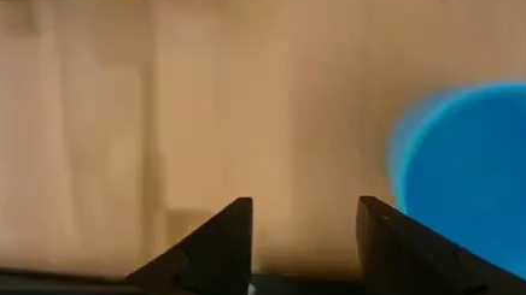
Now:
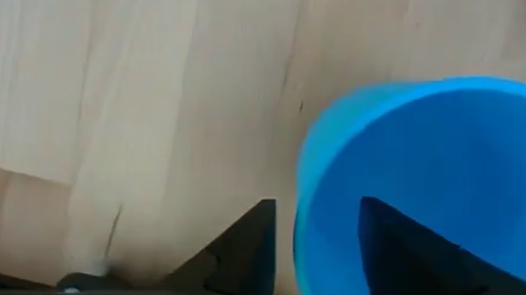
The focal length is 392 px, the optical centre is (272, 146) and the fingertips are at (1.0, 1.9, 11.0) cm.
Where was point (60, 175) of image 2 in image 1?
[219, 206]
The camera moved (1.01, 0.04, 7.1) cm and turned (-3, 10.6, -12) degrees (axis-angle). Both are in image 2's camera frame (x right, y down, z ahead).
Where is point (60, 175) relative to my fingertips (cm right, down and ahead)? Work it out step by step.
Same point in image 1: (219, 206)
Lens distortion: small
With the camera's turn undone = (219, 206) rotated by (3, -10.6, 12) degrees = (134, 167)
Disparity in x = 134 − 60 = 74 px
Pixels from centre = 134 − 272 = -138 px
Depth = (focal length × move right − pixels from centre × move ahead) / disparity = (392 × 1.01 − (-138) × 7.1) / 74 = (395.92 − (-979.8)) / 74 = 1375.72 / 74 = 18.6 cm
Right of the camera = (x − centre x) × depth / focal length = (60 − 272) × 18.6 / 392 = -10.1 cm
Down from the camera = (y − centre y) × depth / focal length = (175 − 146) × 18.6 / 392 = 1.4 cm
Offset = (right, down, depth) − fingertips = (-10.1, 1.4, 18.6) − (1.0, 1.9, 11.0) = (-11.1, -0.5, 7.6) cm
Is that point where the fingertips would close? no
